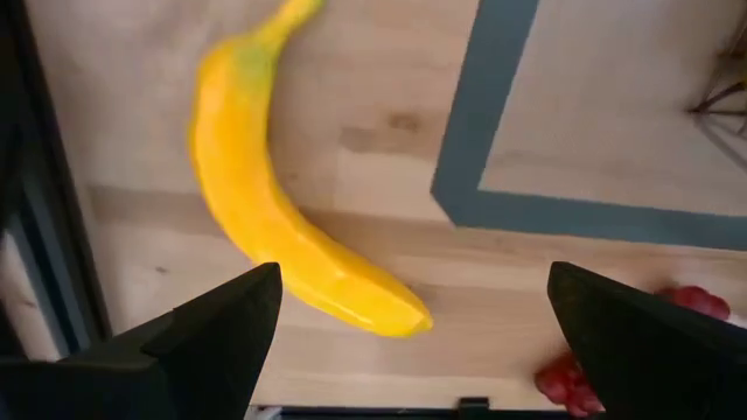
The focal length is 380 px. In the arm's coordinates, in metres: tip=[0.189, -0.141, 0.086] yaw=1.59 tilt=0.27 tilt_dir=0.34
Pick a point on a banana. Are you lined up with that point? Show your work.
Banana: at (330, 278)
Going straight down, the gripper lands at: (380, 145)
Gap right in the picture ≈ -0.028 m
Gap up in the picture ≈ -0.053 m
Picture right, in the arm's axes = (cos(yaw), sin(yaw)) = (cos(1.59), sin(1.59)) = (-0.019, 1.000)
Picture up, in the arm's axes = (-sin(yaw), cos(yaw)) = (-1.000, -0.019)
Move = gap right × picture right + gap up × picture up = -0.028 × (-0.019, 1.000) + (-0.053) × (-1.000, -0.019) = (0.054, -0.027) m
Goal = tip + move = (0.189, -0.141) + (0.054, -0.027) = (0.243, -0.168) m
Length of the move = √(0.054² + (-0.027)²) = 0.060 m
Lined up (within 0.02 m)? 0.060 ≥ 0.02, so no
